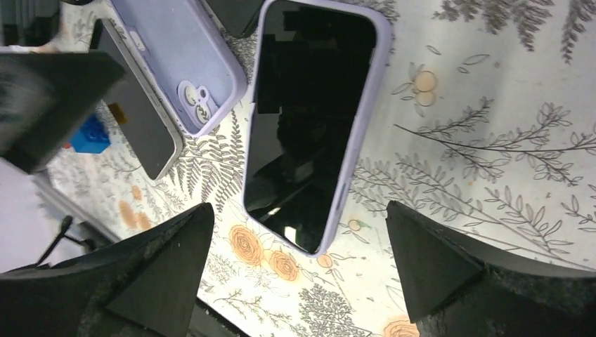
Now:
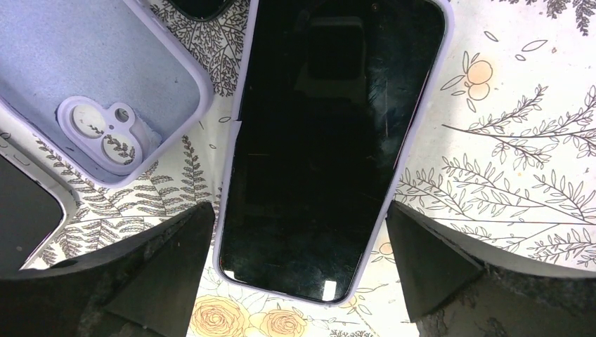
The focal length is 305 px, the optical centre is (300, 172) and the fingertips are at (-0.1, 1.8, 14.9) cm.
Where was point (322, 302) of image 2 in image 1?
[306, 253]
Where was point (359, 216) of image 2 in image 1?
[326, 185]
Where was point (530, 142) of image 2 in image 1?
[479, 153]
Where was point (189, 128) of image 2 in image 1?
[231, 105]
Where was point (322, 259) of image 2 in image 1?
[303, 215]
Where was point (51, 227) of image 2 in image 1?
[170, 155]
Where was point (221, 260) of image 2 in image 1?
[245, 202]
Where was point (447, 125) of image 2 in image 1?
[398, 125]
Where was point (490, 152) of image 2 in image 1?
[439, 156]
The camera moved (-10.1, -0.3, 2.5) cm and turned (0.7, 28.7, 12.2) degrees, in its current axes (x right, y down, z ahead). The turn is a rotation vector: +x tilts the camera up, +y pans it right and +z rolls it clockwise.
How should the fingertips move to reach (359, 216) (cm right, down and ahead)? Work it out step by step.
Match in image 1: (326, 185)
Lens distortion: small
Without the rotation = (326, 185) rotated by (-0.7, -28.7, -12.2) degrees = (170, 201)
Shift in x = 170 − 359 = -189 px
Pixels from centre = 170 − 300 = -130 px
Depth = (focal length × move right − pixels from centre × move ahead) / shift = (305 × (-10.1) − (-130) × 2.5) / (-189) = (-3080.5 − (-325)) / (-189) = -2755.5 / (-189) = 14.6 cm
Right of the camera = (x − centre x) × depth / focal length = (359 − 300) × 14.6 / 305 = 2.8 cm
Down from the camera = (y − centre y) × depth / focal length = (216 − 172) × 14.6 / 305 = 2.1 cm
From the fingertips = (right, down, depth) − fingertips = (2.8, 2.1, 14.6) − (-0.1, 1.8, 14.9) = (2.9, 0.3, -0.3) cm
Would closing now pinch that exact spot? maybe
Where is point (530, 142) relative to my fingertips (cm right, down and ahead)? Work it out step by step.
Match in image 1: (479, 153)
Lens distortion: small
Without the rotation = (479, 153) rotated by (-0.7, -28.7, -12.2) degrees = (304, 142)
Shift in x = 304 − 530 = -226 px
Pixels from centre = 304 − 300 = 4 px
Depth = (focal length × move right − pixels from centre × move ahead) / shift = (305 × (-10.1) − 4 × 2.5) / (-226) = (-3080.5 − 10) / (-226) = -3090.5 / (-226) = 13.7 cm
Right of the camera ≈ 10.5 cm
Down from the camera ≈ -1.4 cm
From the fingertips = (right, down, depth) − fingertips = (10.5, -1.4, 13.7) − (-0.1, 1.8, 14.9) = (10.6, -3.2, -1.2) cm
Would closing now pinch that exact spot? no
